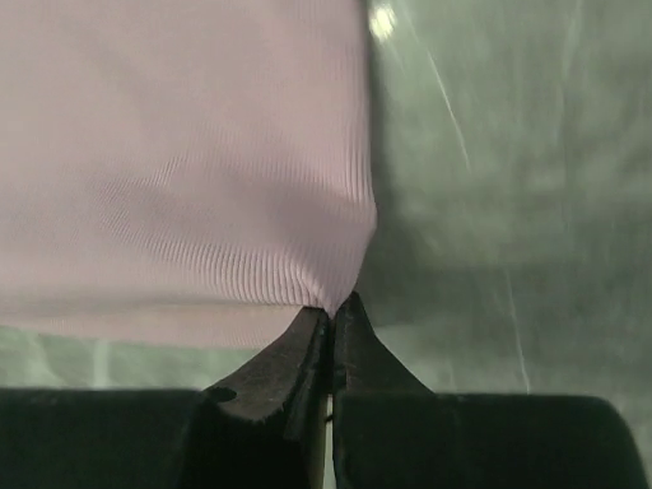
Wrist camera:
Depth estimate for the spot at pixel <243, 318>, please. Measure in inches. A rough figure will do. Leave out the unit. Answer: 7
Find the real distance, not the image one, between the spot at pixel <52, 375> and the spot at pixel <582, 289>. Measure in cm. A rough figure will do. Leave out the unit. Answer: 23
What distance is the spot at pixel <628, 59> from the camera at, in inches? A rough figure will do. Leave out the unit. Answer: 5
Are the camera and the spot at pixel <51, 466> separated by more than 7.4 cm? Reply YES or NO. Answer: NO
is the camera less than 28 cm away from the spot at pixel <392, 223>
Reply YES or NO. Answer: YES
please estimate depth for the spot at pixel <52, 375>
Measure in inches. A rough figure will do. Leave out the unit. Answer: 9
